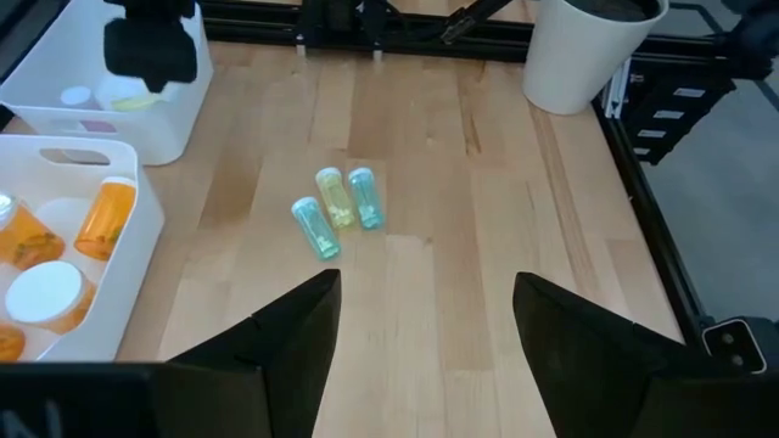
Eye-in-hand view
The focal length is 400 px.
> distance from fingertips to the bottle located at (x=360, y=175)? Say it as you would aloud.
Three hundred eleven millimetres.
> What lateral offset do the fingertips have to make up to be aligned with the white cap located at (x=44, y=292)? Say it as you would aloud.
Left by two hundred fifty-six millimetres.
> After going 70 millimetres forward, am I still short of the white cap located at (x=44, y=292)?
Yes.
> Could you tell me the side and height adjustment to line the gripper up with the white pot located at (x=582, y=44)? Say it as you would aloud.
Right by two hundred millimetres, up by ninety-four millimetres.
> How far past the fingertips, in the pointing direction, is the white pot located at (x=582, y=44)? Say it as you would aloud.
Three hundred eighty-two millimetres.
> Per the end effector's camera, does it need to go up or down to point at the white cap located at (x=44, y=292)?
Down.
